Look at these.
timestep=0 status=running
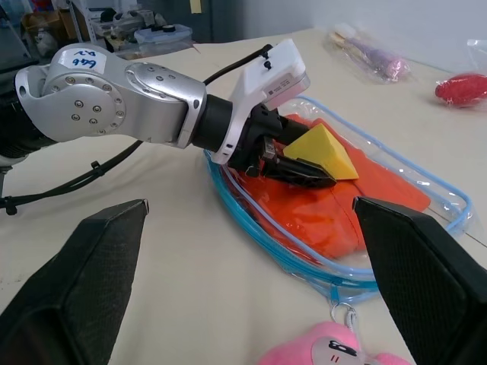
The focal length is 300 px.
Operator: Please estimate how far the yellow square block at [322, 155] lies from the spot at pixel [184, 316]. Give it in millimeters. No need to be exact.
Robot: The distance is about 175 mm.
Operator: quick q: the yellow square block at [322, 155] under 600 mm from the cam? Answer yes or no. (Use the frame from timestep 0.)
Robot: yes
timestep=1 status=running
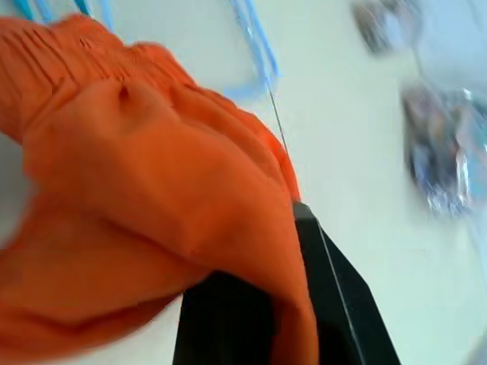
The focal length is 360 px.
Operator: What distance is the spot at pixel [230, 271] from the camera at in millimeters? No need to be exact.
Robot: That's 60 mm.
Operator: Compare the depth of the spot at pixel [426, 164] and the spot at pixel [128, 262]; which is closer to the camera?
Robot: The closer one is the spot at pixel [128, 262].
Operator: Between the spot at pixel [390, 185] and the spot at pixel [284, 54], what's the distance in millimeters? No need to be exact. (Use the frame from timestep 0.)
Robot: Straight line: 159 mm.
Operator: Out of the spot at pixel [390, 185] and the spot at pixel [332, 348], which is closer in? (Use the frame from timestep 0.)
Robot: Going with the spot at pixel [332, 348].
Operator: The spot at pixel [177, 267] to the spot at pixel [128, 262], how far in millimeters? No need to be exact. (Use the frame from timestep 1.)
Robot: roughly 10 mm
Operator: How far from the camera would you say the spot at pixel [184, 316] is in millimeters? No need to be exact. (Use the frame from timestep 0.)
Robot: Approximately 219 mm.
